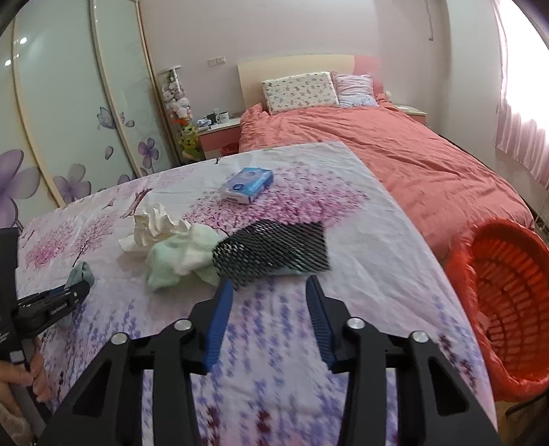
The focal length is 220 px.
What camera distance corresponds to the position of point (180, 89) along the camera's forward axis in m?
1.69

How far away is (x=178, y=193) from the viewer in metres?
0.36

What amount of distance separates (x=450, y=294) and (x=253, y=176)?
289mm

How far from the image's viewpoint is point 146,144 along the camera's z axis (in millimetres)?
1613

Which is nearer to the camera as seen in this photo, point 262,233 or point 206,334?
point 206,334

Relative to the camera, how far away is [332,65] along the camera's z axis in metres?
1.72

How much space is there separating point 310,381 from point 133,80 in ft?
7.22

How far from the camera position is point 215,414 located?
0.11 metres

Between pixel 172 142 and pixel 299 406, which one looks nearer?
pixel 299 406

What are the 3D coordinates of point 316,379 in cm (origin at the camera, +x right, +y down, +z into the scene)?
(3.0, 11.0, 12.5)

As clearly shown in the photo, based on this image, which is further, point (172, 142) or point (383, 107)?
point (172, 142)

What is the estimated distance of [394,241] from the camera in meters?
0.21

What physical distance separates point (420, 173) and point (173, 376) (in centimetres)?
102.7

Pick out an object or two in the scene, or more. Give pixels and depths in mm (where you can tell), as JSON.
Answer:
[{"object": "black net", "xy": [271, 246]}, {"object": "floral sheet", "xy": [342, 215], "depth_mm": 255}, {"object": "coral-quilted bed", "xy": [414, 154], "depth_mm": 934}]

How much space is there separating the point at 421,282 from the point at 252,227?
0.18 metres

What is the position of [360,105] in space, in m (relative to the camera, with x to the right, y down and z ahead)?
(0.791, -1.083, 1.731)

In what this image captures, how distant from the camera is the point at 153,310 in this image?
18.4cm

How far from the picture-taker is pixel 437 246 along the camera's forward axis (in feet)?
1.66
